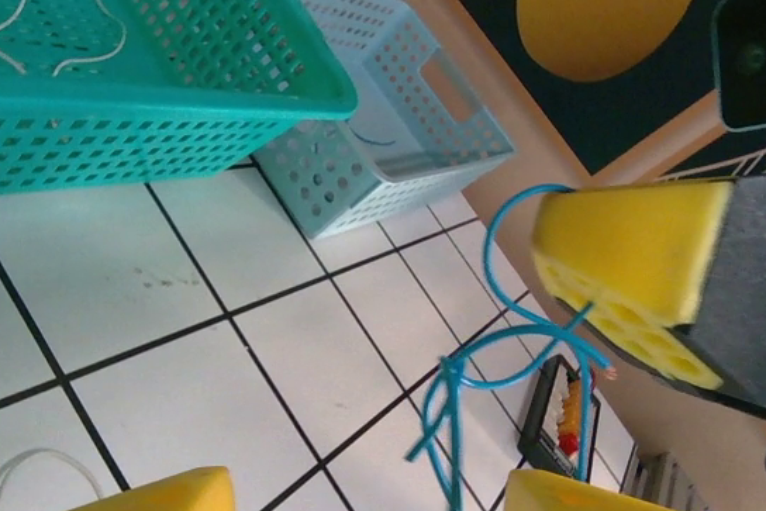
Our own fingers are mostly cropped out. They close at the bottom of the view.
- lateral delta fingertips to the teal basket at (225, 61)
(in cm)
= left 9.3
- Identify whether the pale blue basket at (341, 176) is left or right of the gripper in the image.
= left
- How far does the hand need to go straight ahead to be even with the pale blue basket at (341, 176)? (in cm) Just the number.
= 29.5
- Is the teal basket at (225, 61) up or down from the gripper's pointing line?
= up
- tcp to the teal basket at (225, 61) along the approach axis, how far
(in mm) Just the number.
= 332
